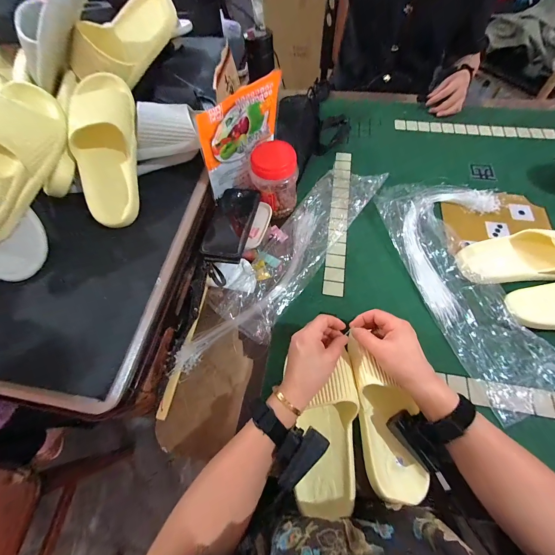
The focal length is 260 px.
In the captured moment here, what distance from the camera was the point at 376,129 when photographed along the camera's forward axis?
0.710 metres

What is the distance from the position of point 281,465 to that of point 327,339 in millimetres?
176

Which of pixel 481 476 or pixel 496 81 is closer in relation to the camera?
pixel 481 476

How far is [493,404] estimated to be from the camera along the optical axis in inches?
15.97

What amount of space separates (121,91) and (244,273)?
36.5 cm

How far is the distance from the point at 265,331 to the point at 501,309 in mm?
395

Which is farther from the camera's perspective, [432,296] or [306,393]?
[432,296]

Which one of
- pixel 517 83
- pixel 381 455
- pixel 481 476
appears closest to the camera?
pixel 481 476

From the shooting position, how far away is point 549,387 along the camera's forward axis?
15.87 inches

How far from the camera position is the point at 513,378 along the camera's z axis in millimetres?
417

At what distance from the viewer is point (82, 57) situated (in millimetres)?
474

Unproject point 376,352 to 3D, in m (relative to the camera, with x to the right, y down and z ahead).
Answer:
(0.135, 0.102, 0.361)

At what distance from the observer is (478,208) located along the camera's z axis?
22.39 inches

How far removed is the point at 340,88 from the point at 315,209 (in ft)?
2.427

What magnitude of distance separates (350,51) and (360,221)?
0.718 m

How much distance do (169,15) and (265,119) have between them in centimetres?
23.3

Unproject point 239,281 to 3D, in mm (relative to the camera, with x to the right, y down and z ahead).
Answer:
(-75, 8, 518)

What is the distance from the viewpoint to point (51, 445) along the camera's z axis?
0.900m

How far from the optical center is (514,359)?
42.5cm

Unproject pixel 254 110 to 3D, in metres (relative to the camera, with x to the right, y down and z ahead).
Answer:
(-0.041, -0.292, 0.461)

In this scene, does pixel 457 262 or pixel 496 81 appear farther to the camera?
pixel 496 81

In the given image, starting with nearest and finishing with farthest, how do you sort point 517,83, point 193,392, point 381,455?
point 381,455 → point 193,392 → point 517,83

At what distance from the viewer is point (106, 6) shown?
0.590 meters
